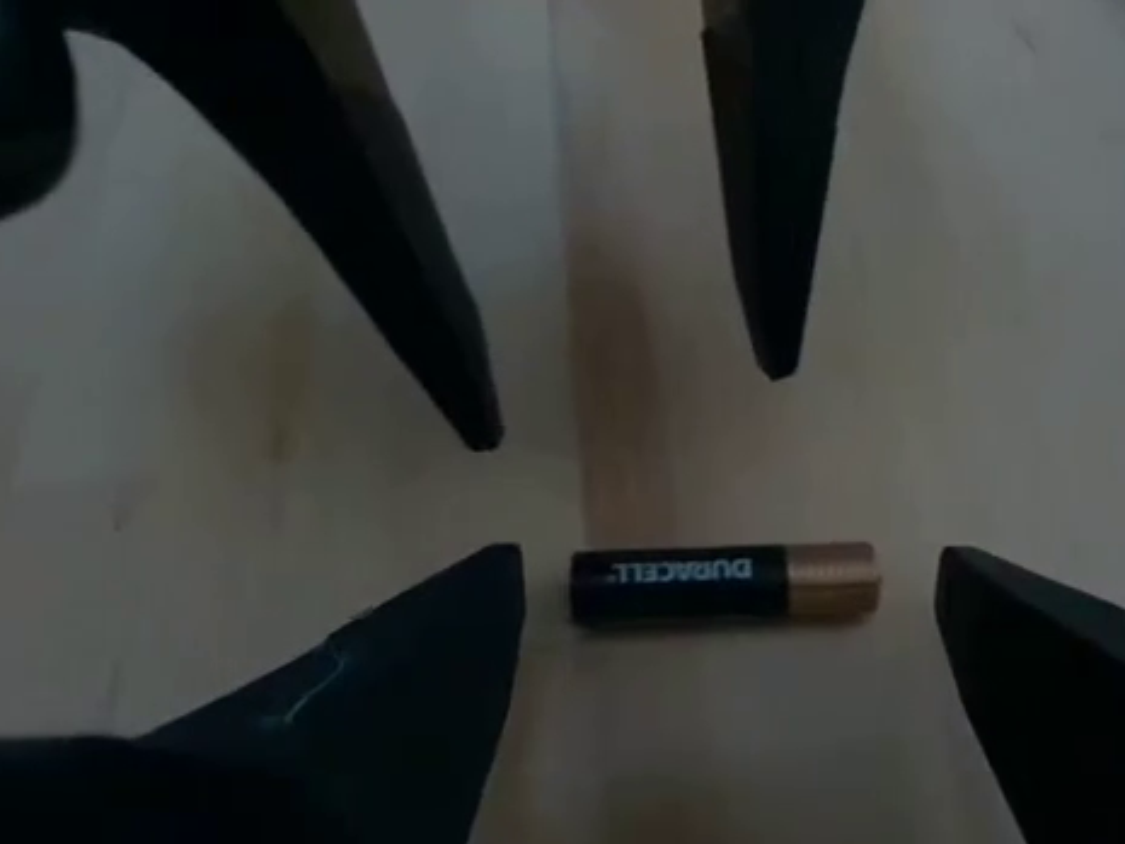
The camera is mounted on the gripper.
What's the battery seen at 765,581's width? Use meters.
0.01 m
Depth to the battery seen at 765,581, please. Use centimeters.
11 cm
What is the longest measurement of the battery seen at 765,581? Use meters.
0.04 m
